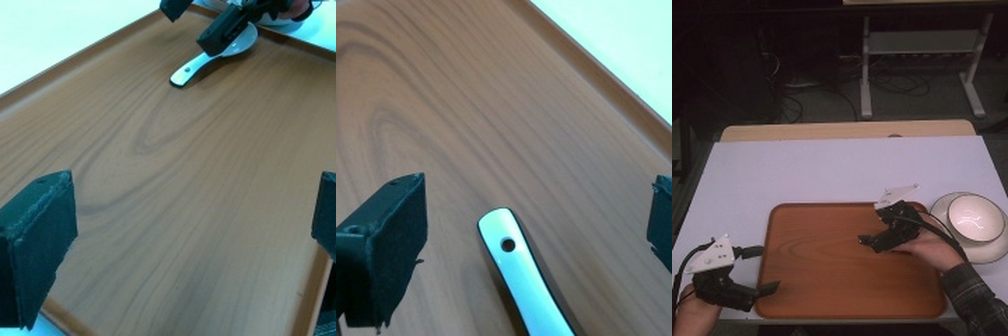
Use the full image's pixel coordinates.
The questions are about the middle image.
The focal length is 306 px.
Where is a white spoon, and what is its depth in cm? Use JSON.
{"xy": [523, 279], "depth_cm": 12.1}
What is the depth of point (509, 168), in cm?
15.6
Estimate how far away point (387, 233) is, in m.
0.069
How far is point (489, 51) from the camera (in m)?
0.197
